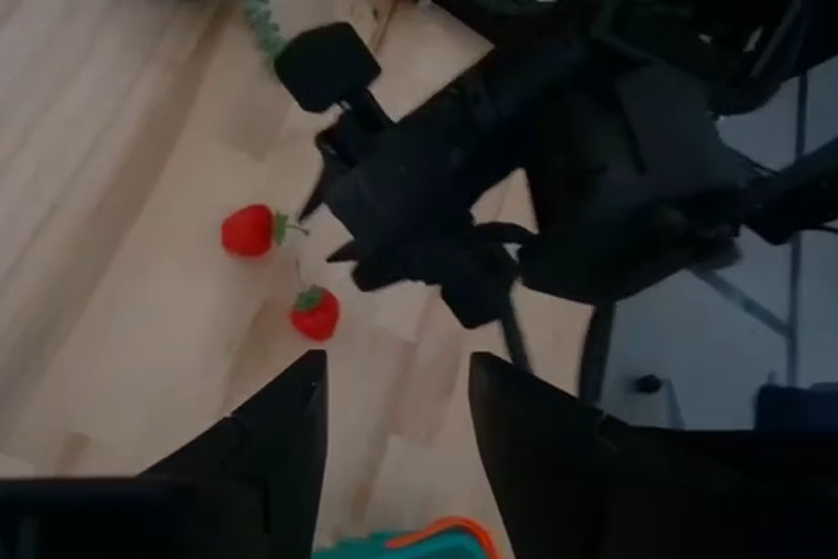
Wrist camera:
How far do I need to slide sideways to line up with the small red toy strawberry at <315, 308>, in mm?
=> Left 39 millimeters.
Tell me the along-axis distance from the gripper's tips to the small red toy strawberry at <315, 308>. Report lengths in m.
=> 0.262 meters.
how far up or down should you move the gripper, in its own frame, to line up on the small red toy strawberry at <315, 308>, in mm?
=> Down 89 millimeters.
